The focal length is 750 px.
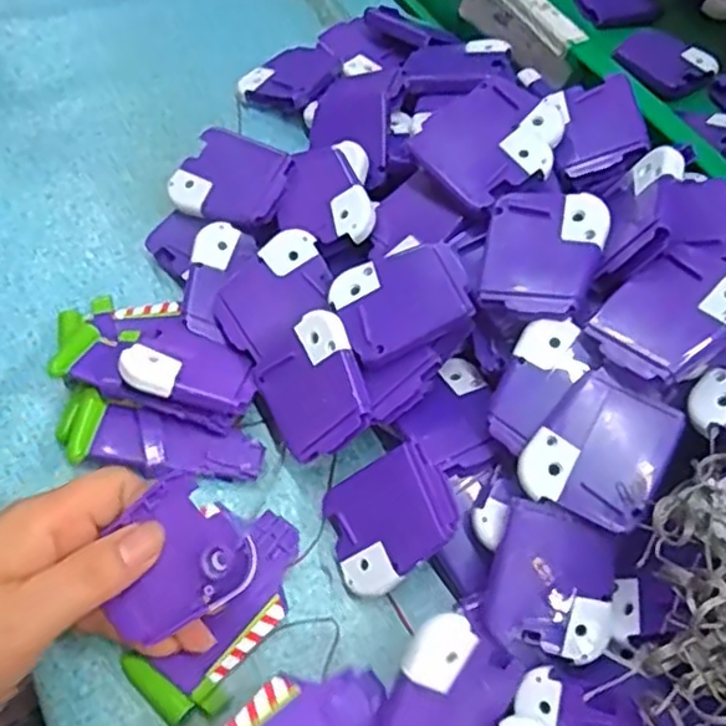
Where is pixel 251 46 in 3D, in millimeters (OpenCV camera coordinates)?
(-77, -219, 521)

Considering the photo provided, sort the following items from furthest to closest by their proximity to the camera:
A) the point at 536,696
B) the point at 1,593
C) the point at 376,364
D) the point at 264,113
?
the point at 264,113 → the point at 376,364 → the point at 536,696 → the point at 1,593

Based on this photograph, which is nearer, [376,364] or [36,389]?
[376,364]

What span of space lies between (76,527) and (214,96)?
1.045 ft

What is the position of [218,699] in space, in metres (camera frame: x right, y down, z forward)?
(-0.060, 0.139, 0.311)

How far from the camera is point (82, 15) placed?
0.53 m

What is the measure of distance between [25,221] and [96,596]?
25.3 centimetres

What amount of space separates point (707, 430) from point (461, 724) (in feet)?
0.50

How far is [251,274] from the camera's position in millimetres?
385

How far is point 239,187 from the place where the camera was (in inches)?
16.08

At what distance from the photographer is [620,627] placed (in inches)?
12.24

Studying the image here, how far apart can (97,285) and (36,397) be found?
75 mm

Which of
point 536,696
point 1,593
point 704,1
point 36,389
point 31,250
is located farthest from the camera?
point 704,1

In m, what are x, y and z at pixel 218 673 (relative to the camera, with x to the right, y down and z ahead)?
(-0.060, 0.129, 0.314)

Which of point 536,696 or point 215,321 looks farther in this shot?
point 215,321

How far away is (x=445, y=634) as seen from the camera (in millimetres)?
290

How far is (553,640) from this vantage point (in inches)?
12.12

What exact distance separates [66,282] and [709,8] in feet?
1.66

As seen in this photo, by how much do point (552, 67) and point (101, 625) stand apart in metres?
0.40

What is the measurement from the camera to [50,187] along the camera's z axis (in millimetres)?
455

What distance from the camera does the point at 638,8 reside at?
56.4 centimetres

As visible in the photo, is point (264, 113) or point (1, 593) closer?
point (1, 593)

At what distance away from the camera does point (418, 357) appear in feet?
1.14
